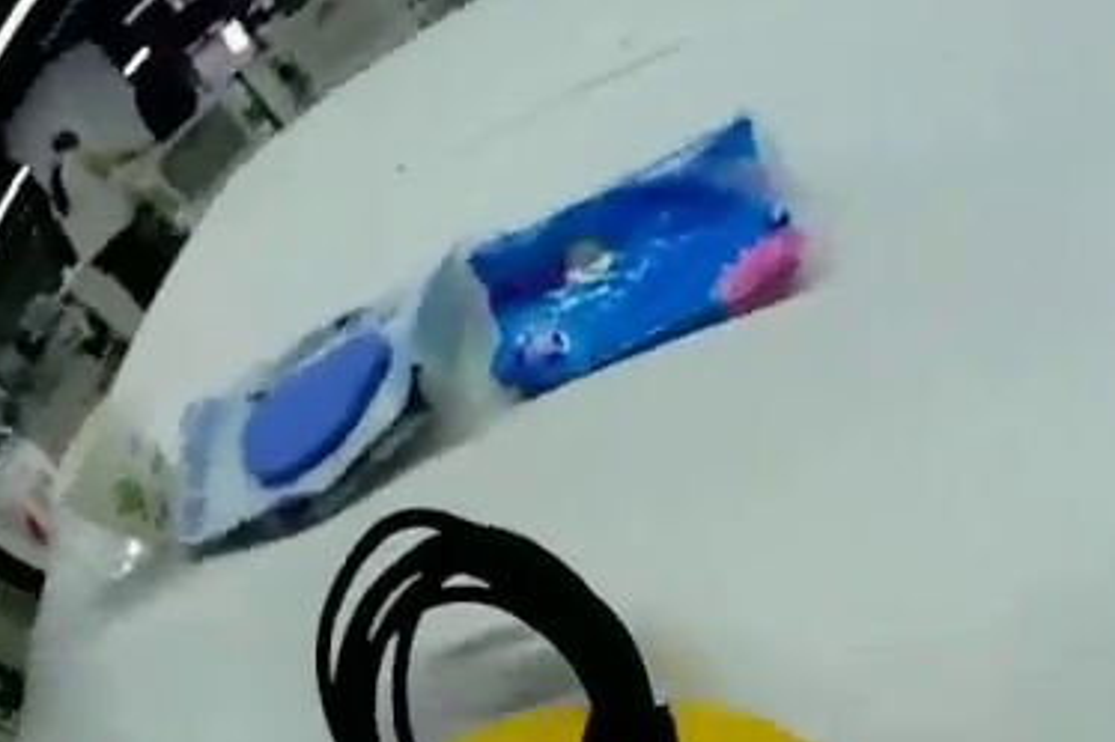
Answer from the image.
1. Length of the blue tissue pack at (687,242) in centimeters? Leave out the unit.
12.8
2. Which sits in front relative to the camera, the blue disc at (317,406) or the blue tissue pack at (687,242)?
blue tissue pack
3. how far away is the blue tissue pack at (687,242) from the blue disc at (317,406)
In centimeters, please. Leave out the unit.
19.6
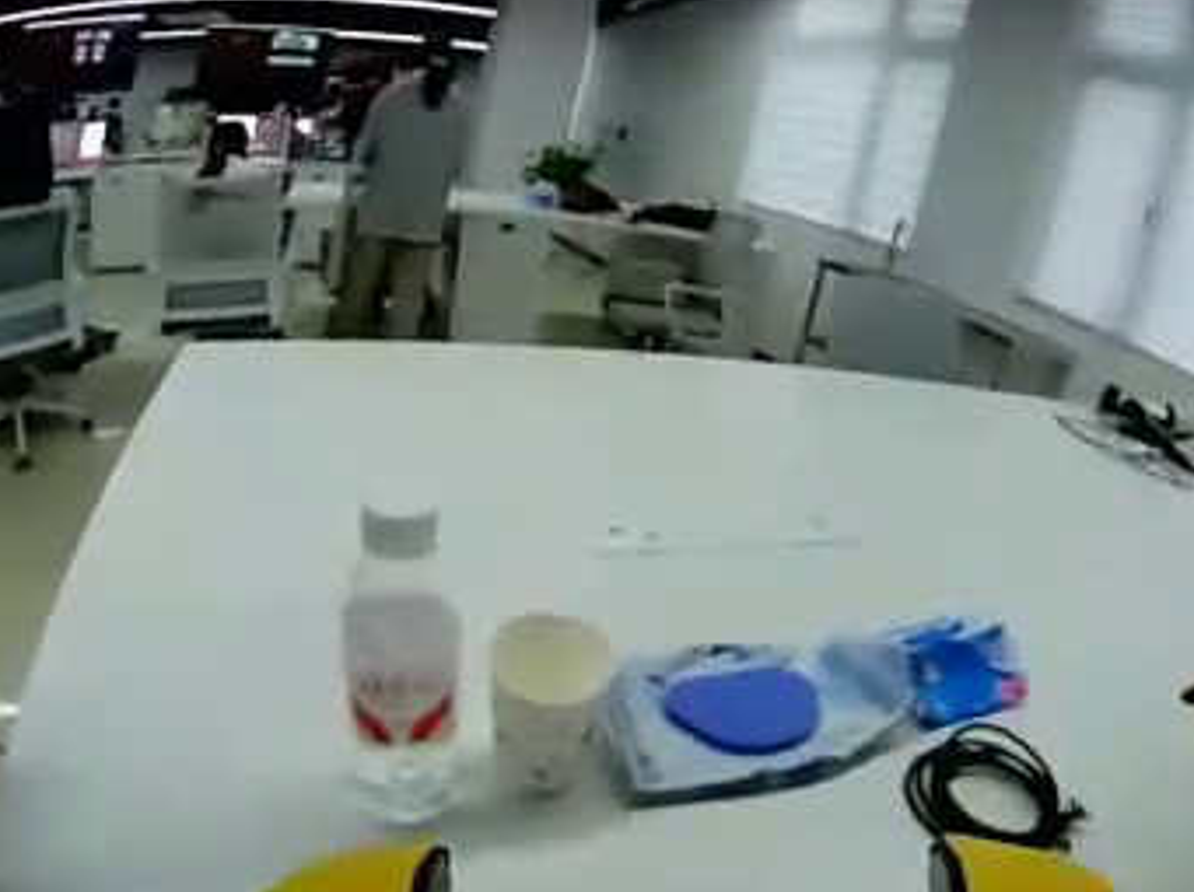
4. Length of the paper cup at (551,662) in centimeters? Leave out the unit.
9.6
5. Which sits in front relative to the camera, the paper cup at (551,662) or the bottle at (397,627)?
bottle
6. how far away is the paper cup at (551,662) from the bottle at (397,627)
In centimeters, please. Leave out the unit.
10.2
